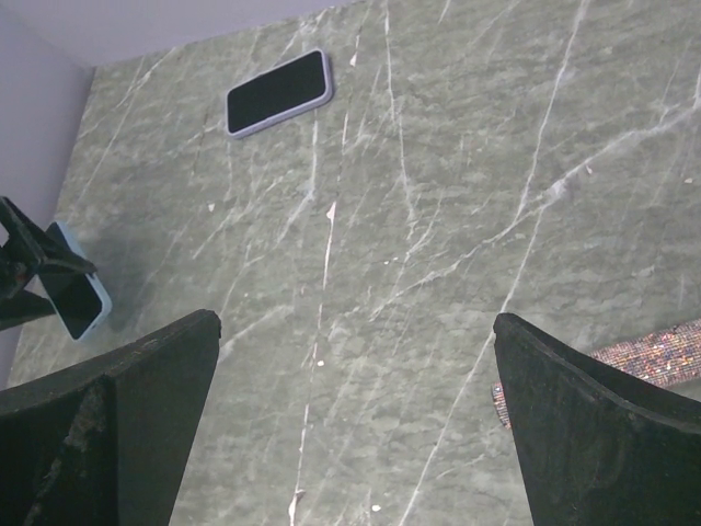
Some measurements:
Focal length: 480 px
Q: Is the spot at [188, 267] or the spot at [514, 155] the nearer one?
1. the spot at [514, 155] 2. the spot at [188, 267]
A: 1
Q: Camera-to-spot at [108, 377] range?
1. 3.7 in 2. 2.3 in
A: 1
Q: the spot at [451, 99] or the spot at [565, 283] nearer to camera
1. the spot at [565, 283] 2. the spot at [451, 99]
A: 1
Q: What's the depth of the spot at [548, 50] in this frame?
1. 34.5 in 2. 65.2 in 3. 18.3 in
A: 3
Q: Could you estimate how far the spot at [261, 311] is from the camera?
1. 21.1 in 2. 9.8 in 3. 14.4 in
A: 1
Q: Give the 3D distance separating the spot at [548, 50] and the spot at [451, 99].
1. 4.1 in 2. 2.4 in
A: 1
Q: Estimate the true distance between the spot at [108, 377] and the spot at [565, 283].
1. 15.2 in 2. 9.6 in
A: 1
